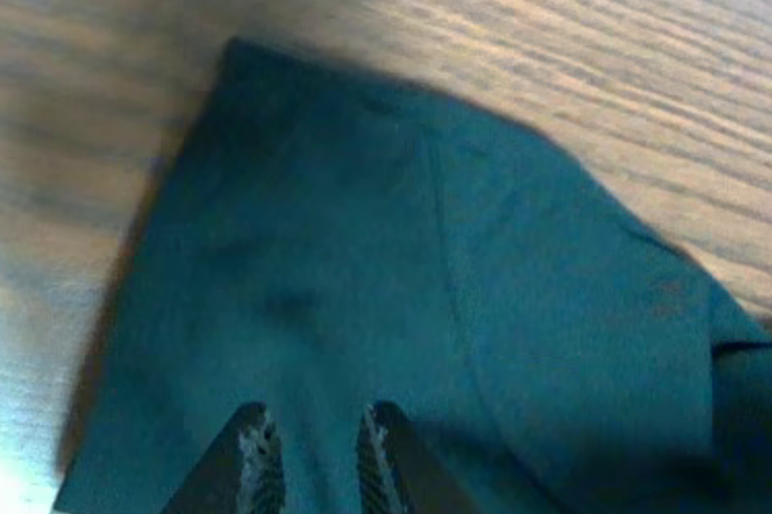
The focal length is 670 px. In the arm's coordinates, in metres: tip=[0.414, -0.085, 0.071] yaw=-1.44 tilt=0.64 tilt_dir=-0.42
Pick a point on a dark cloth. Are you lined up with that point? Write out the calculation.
Dark cloth: at (391, 257)
Spot straight below the gripper: (202, 354)
Gap right in the image ≈ 0.052 m
Gap up in the image ≈ 0.024 m
Image right, in the arm's axes = (cos(yaw), sin(yaw)) = (cos(-1.44), sin(-1.44)) = (0.130, -0.991)
Image up, in the arm's axes = (-sin(yaw), cos(yaw)) = (0.991, 0.130)
Move = gap right × image right + gap up × image up = 0.052 × (0.130, -0.991) + 0.024 × (0.991, 0.130) = (0.031, -0.048) m
New position = tip + move = (0.414, -0.085) + (0.031, -0.048) = (0.445, -0.133) m
Distance to move = √(0.031² + (-0.048)²) = 0.057 m
Lined up (within 0.02 m)? 0.057 ≥ 0.02, so no
